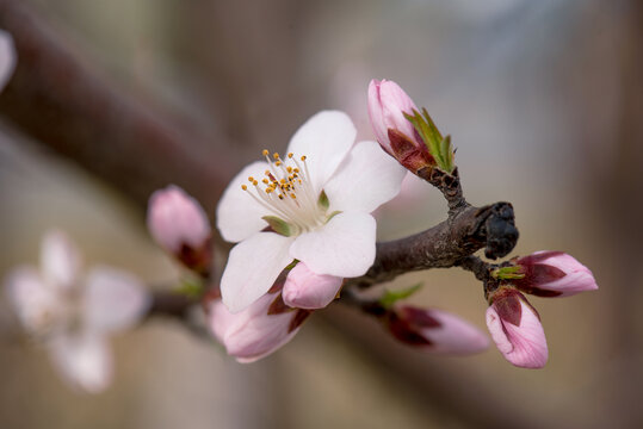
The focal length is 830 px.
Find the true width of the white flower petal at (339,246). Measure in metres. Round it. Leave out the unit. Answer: 0.01
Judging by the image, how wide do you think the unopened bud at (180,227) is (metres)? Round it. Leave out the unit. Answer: 0.01
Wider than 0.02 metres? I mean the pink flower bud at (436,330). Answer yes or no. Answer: no
